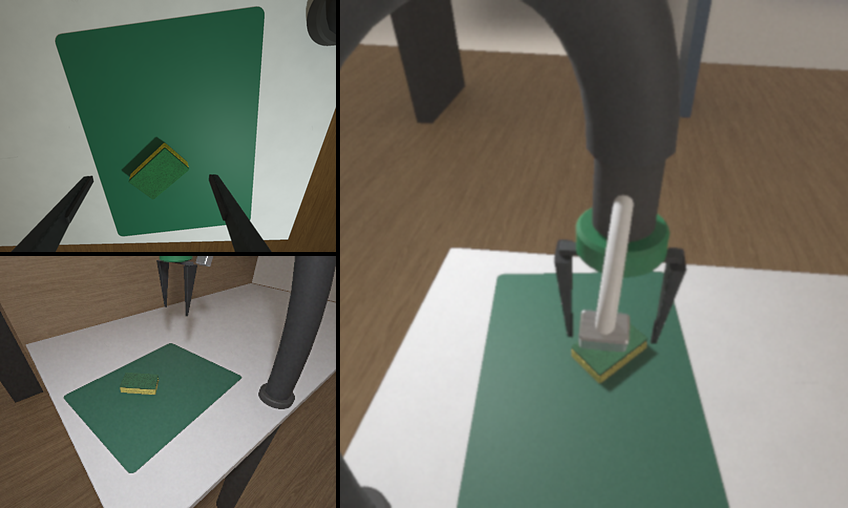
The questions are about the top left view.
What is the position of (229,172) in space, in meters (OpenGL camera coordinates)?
(0.130, -0.098, -0.362)

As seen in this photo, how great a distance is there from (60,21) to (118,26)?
0.087 meters

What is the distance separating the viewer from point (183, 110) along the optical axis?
0.310 metres

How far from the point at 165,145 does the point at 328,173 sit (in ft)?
5.540

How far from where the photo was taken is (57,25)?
25.9cm

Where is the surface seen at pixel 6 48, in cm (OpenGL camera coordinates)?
(-25.4, 12.2, -26.8)

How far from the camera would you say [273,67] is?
288 millimetres

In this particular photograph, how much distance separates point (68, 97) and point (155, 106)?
15.2 centimetres

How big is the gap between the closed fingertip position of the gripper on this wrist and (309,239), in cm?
230.3

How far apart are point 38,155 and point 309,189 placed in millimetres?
1850

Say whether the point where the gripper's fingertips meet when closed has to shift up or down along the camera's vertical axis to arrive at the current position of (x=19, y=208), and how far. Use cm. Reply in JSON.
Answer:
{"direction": "down", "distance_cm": 15.0}

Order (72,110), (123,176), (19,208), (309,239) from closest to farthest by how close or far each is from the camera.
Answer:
(72,110), (123,176), (19,208), (309,239)

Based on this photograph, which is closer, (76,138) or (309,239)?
(76,138)

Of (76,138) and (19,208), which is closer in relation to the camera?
(76,138)

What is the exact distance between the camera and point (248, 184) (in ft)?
1.229

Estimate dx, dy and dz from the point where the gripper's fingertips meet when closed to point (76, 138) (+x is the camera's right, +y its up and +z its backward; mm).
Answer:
(-162, 12, -206)

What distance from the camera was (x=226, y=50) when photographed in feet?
0.906

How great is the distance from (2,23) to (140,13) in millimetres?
208

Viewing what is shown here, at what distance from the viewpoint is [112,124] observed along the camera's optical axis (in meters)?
0.317

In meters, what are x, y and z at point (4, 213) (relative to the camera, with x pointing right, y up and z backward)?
(-0.372, -0.200, -0.389)

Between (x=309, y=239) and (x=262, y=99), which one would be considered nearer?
(x=262, y=99)

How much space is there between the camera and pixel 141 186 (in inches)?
13.32

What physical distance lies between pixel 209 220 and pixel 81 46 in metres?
0.446

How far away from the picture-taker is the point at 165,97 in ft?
0.988

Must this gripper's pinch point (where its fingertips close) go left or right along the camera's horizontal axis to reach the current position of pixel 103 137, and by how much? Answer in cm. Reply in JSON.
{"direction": "left", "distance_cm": 11.2}

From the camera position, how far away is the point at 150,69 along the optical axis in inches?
11.17

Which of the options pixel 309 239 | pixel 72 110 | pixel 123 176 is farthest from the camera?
pixel 309 239
